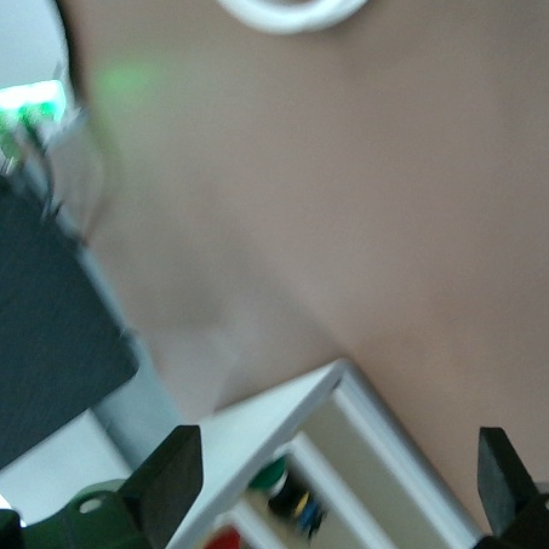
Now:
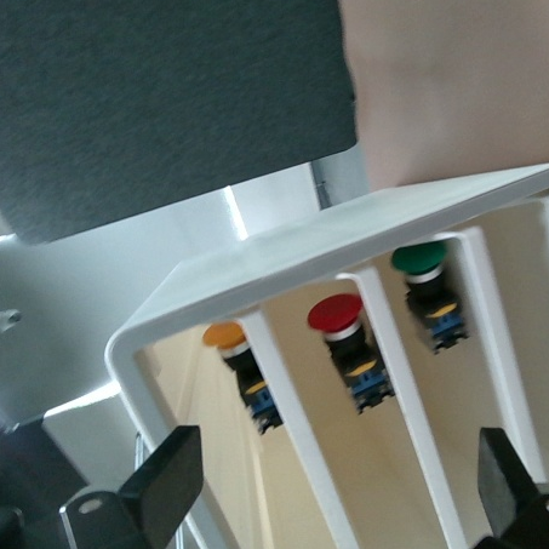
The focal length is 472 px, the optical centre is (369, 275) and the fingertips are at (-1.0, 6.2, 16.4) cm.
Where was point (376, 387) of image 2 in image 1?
out of view
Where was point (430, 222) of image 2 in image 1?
[269, 446]
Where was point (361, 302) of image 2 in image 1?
[237, 532]
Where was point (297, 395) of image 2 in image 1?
out of view
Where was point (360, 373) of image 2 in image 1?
out of view
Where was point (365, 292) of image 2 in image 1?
[242, 521]
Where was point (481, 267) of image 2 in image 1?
[315, 458]
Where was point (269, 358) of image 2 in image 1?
out of view
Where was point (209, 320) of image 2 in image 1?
out of view
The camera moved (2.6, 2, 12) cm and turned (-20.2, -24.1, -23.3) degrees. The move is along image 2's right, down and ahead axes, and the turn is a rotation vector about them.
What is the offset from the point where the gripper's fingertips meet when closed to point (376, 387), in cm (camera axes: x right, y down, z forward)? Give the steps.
Match in image 1: out of view, so can't triangulate
Depth by eye ≈ 31.7 cm
Right of the camera = (x - centre x) × depth / focal length = (376 - 369) × 31.7 / 472 = 0.5 cm
Down from the camera = (y - centre y) × depth / focal length = (387 - 275) × 31.7 / 472 = 7.5 cm
From the fingertips = (right, down, depth) - fingertips = (0.5, 7.5, 31.7) - (-1.0, 6.2, 16.4) = (1.5, 1.3, 15.3) cm
Would closing now pinch that exact spot? no
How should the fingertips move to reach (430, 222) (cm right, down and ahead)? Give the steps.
Match in image 1: (269, 446)
Lens distortion: small
With the camera's turn undone = (269, 446) rotated by (20.2, 24.1, 23.3) degrees = (444, 263)
Shift in y = 263 - 222 = 41 px
Pixels from centre = 263 - 275 = -12 px
Depth = (focal length × move down - pixels from centre × move ahead) / shift = (472 × 2 - (-12) × 12) / 41 = (944 - (-144)) / 41 = 1088 / 41 = 26.5 cm
Right of the camera = (x - centre x) × depth / focal length = (430 - 369) × 26.5 / 472 = 3.4 cm
Down from the camera = (y - centre y) × depth / focal length = (222 - 275) × 26.5 / 472 = -3.0 cm
From the fingertips = (right, down, depth) - fingertips = (3.4, -3.0, 26.5) - (-1.0, 6.2, 16.4) = (4.4, -9.2, 10.1) cm
Would closing now pinch that exact spot? no
